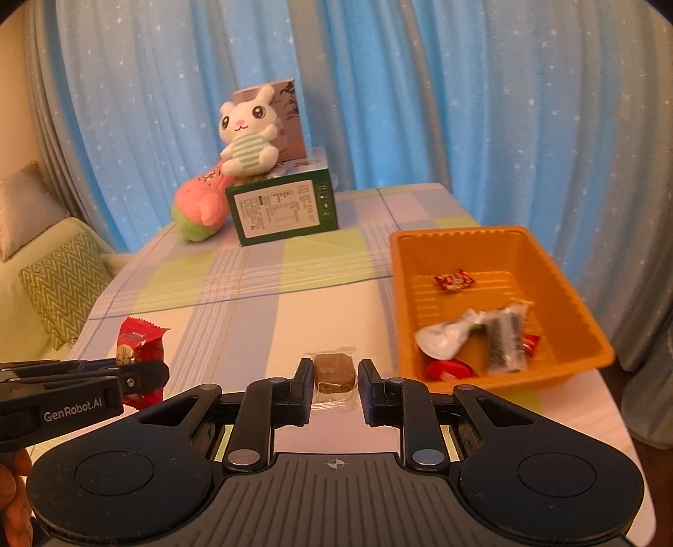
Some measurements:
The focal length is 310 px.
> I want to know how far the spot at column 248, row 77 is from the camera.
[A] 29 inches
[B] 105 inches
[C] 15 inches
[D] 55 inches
[A] 29 inches
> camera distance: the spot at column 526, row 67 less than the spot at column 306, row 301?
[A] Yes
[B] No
[B] No
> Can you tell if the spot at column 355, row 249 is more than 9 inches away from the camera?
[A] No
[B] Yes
[B] Yes
